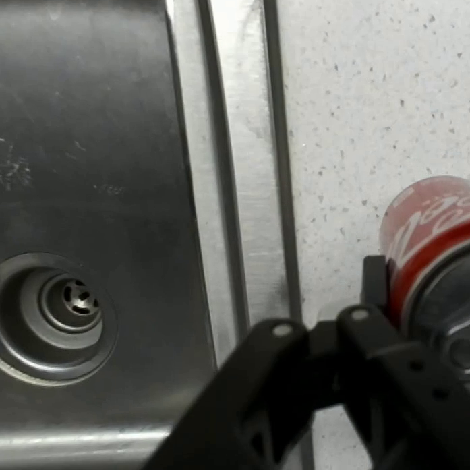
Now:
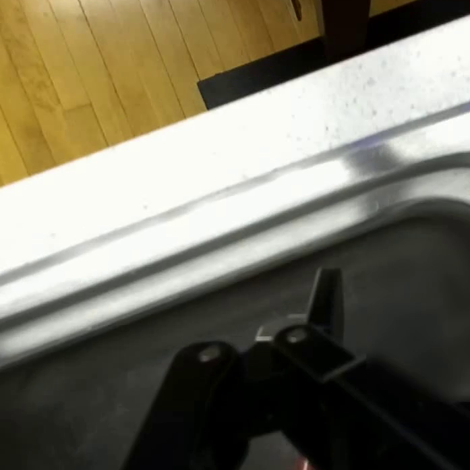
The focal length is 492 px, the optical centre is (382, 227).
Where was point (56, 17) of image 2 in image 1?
out of view
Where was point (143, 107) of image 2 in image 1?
out of view
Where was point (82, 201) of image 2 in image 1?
out of view
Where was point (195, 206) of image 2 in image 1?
out of view
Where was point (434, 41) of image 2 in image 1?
out of view
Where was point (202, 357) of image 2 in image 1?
on the gripper
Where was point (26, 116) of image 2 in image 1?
out of view
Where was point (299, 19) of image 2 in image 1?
out of view
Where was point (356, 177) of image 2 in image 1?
out of view
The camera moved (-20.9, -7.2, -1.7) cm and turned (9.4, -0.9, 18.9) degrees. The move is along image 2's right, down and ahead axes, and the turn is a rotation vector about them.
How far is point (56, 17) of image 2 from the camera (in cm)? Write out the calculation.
Same point in image 1: out of view, so can't triangulate
Depth ≈ 104.8 cm
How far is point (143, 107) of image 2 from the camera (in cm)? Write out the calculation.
Same point in image 1: out of view, so can't triangulate
Depth ≈ 107.2 cm
